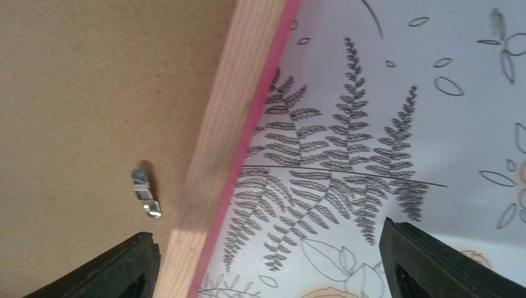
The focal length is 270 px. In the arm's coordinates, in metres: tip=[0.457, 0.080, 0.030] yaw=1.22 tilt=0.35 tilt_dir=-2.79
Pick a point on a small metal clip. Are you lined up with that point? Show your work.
Small metal clip: pixel (141, 184)
Going straight down, the gripper lands at: (281, 221)
Gap right in the image: about -0.060 m
Gap up in the image: about 0.016 m
Image right, in the arm's axes = (cos(yaw), sin(yaw)) = (cos(1.22), sin(1.22)) = (0.344, 0.939)
Image up, in the arm's axes = (-sin(yaw), cos(yaw)) = (-0.939, 0.344)
Move = gap right * image right + gap up * image up = -0.060 * (0.344, 0.939) + 0.016 * (-0.939, 0.344) = (-0.036, -0.051) m
Target = tip + move = (0.457, 0.080) + (-0.036, -0.051) = (0.421, 0.029) m
Distance to move = sqrt((-0.036)^2 + (-0.051)^2) = 0.062 m
Lined up (within 0.02 m)? 0.062 >= 0.02, so no
